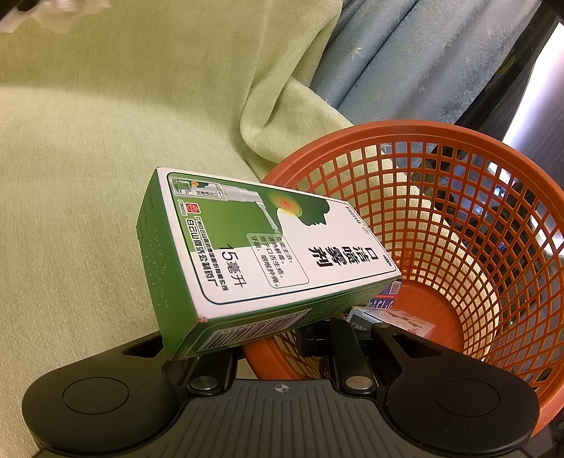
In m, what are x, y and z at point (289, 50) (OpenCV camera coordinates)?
(0.005, -0.357, 0.392)

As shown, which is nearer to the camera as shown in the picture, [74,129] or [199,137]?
[74,129]

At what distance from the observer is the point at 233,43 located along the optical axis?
334 mm

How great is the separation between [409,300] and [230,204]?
23.4cm

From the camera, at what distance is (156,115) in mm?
347

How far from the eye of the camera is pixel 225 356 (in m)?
0.069

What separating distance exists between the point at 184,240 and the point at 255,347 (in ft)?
0.166

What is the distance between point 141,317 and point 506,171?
270mm

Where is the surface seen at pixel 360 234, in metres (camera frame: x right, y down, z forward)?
(0.031, -0.005, 0.109)

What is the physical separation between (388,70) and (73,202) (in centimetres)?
52.6

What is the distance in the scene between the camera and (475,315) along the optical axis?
19.3 centimetres

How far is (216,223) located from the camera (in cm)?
6.6

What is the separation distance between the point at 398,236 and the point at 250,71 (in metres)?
0.379

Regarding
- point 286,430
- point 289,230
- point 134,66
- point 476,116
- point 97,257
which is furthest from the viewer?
point 476,116

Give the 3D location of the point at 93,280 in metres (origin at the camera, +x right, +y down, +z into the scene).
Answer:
(-0.129, 0.023, 0.142)

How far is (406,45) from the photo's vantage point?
364 mm

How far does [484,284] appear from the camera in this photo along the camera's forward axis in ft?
0.588

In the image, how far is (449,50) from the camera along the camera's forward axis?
1.123ft

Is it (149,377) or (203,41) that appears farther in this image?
(203,41)

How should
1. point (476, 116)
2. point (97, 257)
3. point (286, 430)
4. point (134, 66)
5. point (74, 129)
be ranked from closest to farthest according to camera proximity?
point (286, 430)
point (97, 257)
point (74, 129)
point (134, 66)
point (476, 116)

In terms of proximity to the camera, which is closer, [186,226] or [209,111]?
[186,226]

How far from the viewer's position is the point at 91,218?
6.65 inches

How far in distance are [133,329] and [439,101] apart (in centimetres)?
61.4
